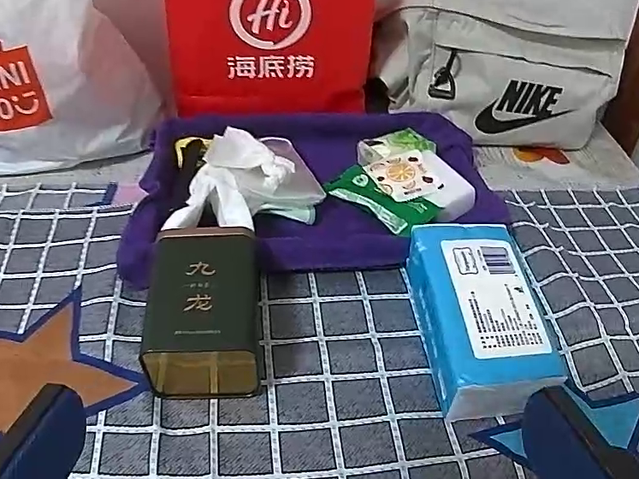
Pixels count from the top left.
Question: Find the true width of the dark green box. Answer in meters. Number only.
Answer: 0.077

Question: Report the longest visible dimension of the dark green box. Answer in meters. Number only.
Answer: 0.129

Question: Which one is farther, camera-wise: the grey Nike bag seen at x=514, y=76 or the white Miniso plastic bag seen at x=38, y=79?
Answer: grey Nike bag

